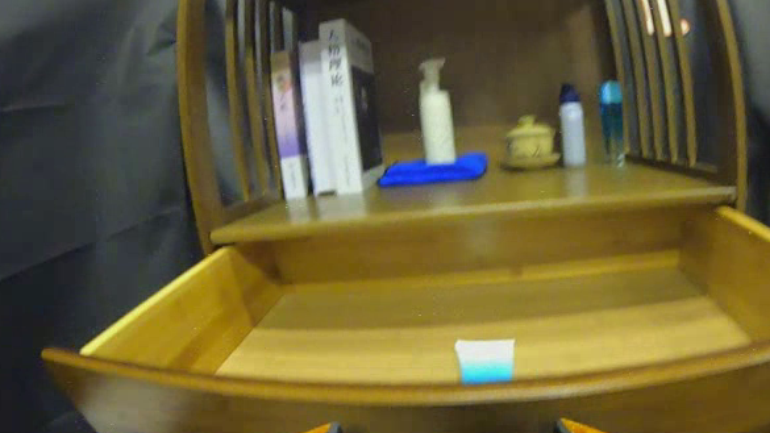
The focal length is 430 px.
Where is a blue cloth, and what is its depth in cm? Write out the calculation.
Pixel: (407, 174)
Edge pixels: (381, 177), (486, 164)
Apparent size = √((486 - 381)² + (177 - 164)²) = 106 px
Physical size ≈ 14.1 cm
Depth = focal length × physical size / apparent size = 430 × 14.1 / 106 = 57.2 cm
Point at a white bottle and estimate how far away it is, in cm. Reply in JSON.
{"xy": [436, 98], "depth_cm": 56.7}
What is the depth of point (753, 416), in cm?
13.4
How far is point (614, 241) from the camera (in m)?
0.460
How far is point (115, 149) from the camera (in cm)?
75.8
